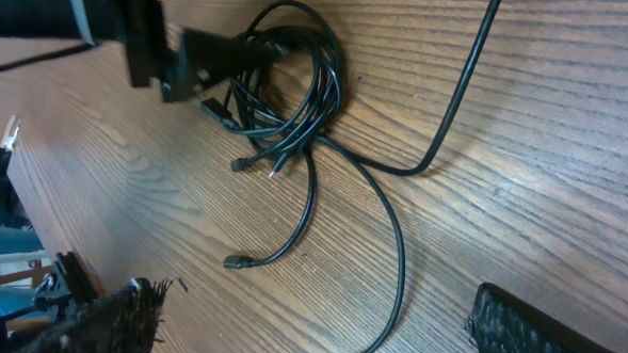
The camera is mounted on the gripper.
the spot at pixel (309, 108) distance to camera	25.8 centimetres
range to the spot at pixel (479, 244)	19.8 centimetres
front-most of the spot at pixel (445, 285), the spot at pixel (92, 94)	the spot at pixel (445, 285)
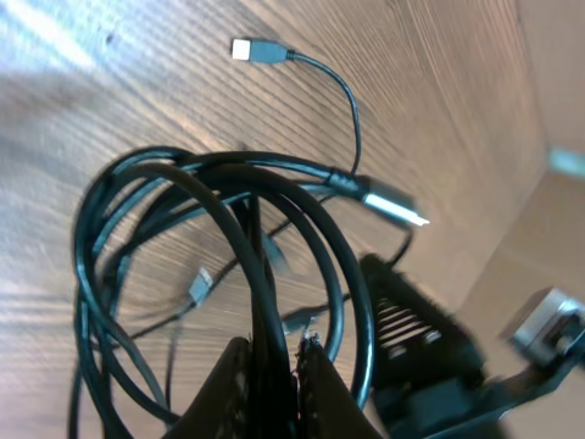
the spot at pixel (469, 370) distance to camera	20.9 centimetres
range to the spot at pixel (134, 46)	25.5 centimetres
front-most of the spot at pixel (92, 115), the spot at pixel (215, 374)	the spot at pixel (215, 374)
